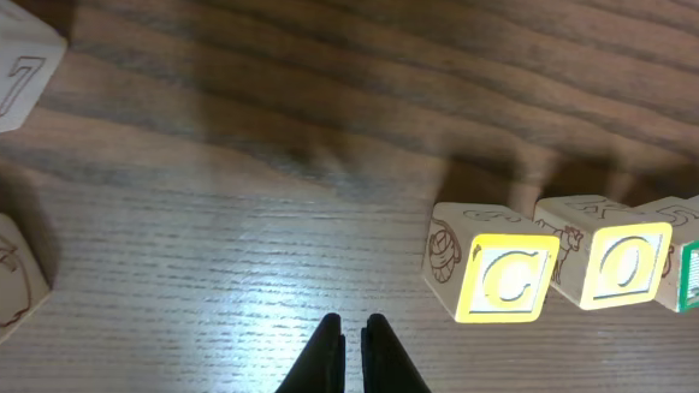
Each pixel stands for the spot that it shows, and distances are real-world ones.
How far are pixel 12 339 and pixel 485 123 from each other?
0.566 feet

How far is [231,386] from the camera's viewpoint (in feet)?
0.48

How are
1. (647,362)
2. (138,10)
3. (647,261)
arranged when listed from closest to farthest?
(138,10) < (647,261) < (647,362)

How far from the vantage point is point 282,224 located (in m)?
0.13

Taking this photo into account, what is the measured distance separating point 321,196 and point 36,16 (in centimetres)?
9.2

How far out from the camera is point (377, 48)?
12.1 centimetres

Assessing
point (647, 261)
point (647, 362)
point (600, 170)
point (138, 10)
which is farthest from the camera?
point (647, 362)

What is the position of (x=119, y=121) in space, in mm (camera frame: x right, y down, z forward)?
(-67, -22, 113)

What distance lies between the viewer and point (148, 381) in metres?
0.14

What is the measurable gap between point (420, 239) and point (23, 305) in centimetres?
12.5

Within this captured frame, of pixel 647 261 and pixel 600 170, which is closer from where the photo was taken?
pixel 647 261

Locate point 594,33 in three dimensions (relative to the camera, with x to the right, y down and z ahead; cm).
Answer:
(8.4, -5.6, 13.3)

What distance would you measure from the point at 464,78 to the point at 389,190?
0.04 m

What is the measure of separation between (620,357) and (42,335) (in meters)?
0.24

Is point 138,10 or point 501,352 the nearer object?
point 138,10

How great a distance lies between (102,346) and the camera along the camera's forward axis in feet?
0.43

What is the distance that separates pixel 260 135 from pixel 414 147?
0.167ft

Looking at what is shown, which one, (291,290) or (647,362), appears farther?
(647,362)

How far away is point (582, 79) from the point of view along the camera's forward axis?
137 millimetres

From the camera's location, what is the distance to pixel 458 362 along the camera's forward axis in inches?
6.47

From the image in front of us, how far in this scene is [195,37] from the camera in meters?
0.11

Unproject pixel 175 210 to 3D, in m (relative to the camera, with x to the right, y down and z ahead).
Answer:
(-0.055, 0.005, 0.124)

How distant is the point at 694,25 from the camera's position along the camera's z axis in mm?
139
